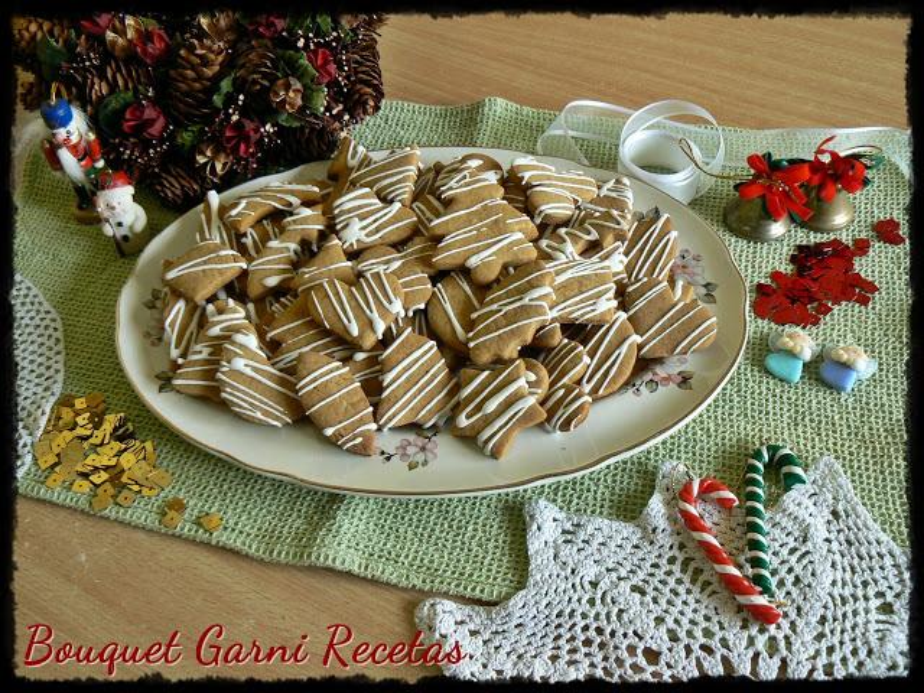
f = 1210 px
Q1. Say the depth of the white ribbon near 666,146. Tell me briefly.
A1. Roughly 73.0 cm from the viewpoint.

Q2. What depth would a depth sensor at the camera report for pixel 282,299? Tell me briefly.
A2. That's 63.0 cm.

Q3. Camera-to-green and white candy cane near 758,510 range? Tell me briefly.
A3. I'd say 56.4 cm.

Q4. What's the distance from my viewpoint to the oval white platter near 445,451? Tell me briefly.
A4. Roughly 57.8 cm.

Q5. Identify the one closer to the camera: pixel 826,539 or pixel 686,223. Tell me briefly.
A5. Pixel 826,539 is the nearer one.

